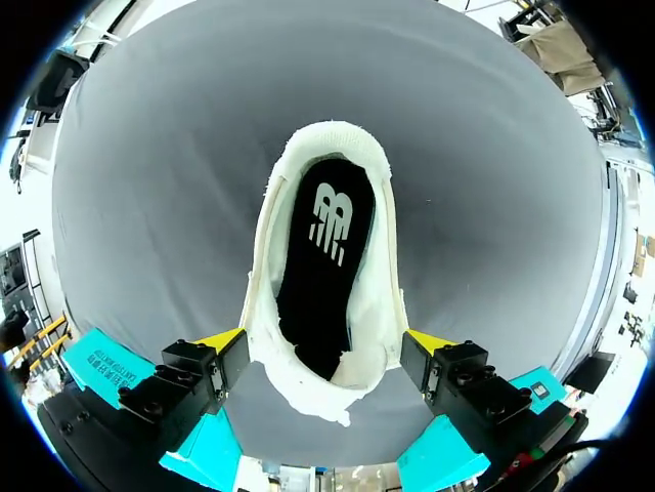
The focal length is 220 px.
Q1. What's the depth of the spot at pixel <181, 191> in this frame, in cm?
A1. 18.9 cm

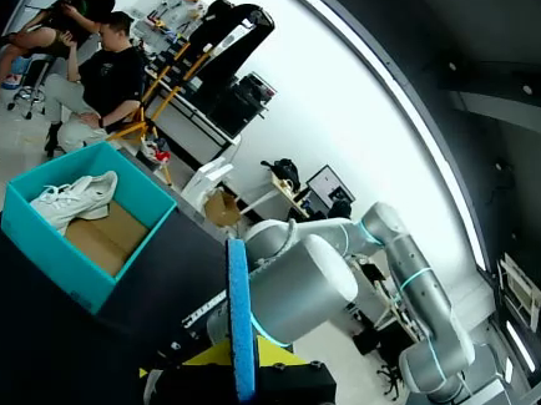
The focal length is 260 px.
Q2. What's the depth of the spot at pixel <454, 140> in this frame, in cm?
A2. 264.6 cm

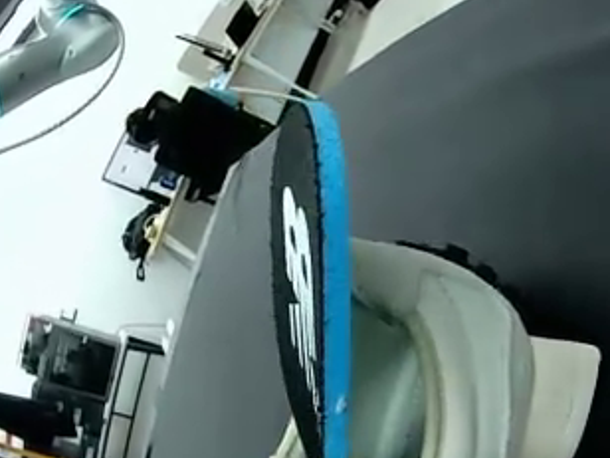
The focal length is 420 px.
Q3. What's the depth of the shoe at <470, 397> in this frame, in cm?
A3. 10.8 cm

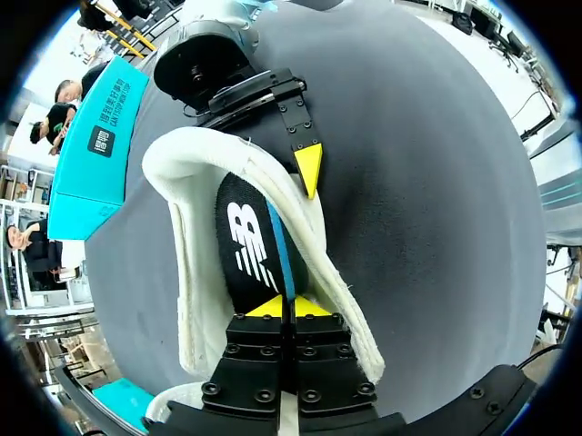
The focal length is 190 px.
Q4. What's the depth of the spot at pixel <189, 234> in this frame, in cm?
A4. 10.3 cm

